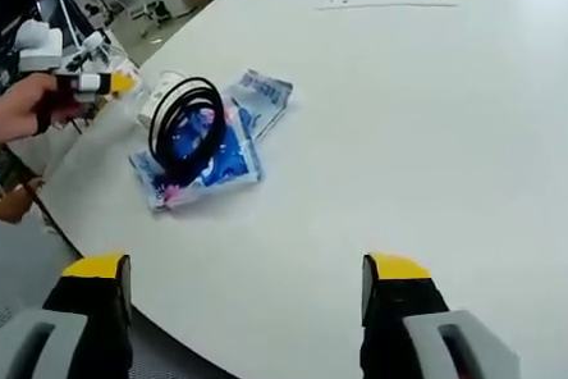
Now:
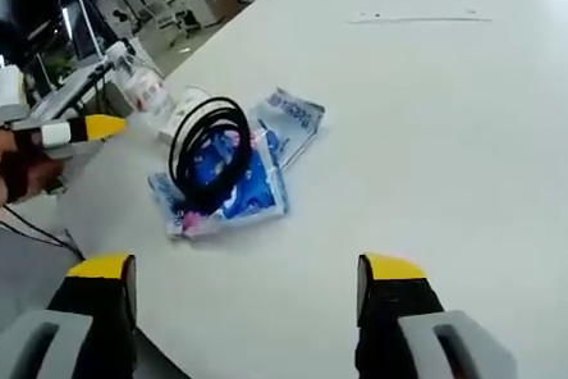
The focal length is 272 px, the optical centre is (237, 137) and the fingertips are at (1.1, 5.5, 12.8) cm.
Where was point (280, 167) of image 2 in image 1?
[253, 139]
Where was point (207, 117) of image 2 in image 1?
[184, 96]
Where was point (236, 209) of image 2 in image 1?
[213, 177]
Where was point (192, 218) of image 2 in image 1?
[172, 190]
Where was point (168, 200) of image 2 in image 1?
[149, 176]
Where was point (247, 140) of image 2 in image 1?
[221, 117]
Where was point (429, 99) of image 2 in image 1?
[394, 76]
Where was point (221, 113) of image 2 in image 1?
[197, 92]
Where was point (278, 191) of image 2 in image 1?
[251, 161]
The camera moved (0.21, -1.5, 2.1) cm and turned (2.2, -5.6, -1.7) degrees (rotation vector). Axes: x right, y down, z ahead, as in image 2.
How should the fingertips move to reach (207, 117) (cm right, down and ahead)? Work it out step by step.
In image 1: (184, 96)
Lens distortion: small
Without the rotation = (184, 96) rotated by (-2.2, 5.6, 1.7) degrees = (212, 106)
Disparity in y = 106 - 117 = -11 px
Pixels from centre = 106 - 137 = -31 px
Depth = (focal length * move down - pixels from centre * move ahead) / disparity = (272 * (-1.5) - (-31) * 2.1) / (-11) = (-408 - (-65.1)) / (-11) = -342.9 / (-11) = 31.2 cm
Right of the camera = (x - centre x) * depth / focal length = (207 - 237) * 31.2 / 272 = -3.4 cm
Down from the camera = (y - centre y) * depth / focal length = (117 - 137) * 31.2 / 272 = -2.3 cm
Offset = (right, down, depth) - fingertips = (-3.4, -2.3, 31.2) - (1.1, 5.5, 12.8) = (-4.5, -7.8, 18.4) cm
Would closing now pinch that exact spot? no
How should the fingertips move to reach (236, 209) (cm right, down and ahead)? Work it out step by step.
In image 1: (213, 177)
Lens distortion: small
Without the rotation = (213, 177) rotated by (-2.2, 5.6, 1.7) degrees = (238, 187)
Disparity in y = 187 - 209 = -22 px
Pixels from centre = 187 - 137 = 50 px
Depth = (focal length * move down - pixels from centre * move ahead) / disparity = (272 * (-1.5) - 50 * 2.1) / (-22) = (-408 - 105) / (-22) = -513 / (-22) = 23.3 cm
Right of the camera = (x - centre x) * depth / focal length = (236 - 237) * 23.3 / 272 = -0.1 cm
Down from the camera = (y - centre y) * depth / focal length = (209 - 137) * 23.3 / 272 = 6.2 cm
Offset = (right, down, depth) - fingertips = (-0.1, 6.2, 23.3) - (1.1, 5.5, 12.8) = (-1.2, 0.7, 10.5) cm
Would closing now pinch that exact spot? no
